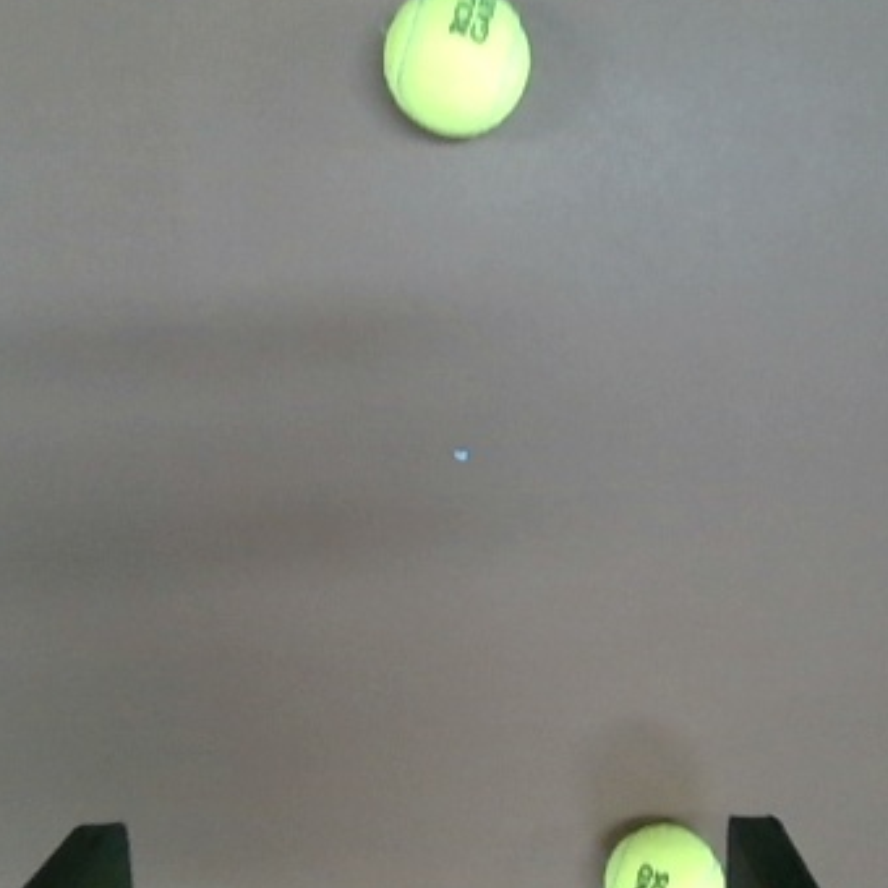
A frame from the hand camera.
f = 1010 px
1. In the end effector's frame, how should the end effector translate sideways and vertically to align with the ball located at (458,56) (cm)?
left: 0.4cm / up: 20.9cm
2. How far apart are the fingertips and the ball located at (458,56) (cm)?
37.7cm
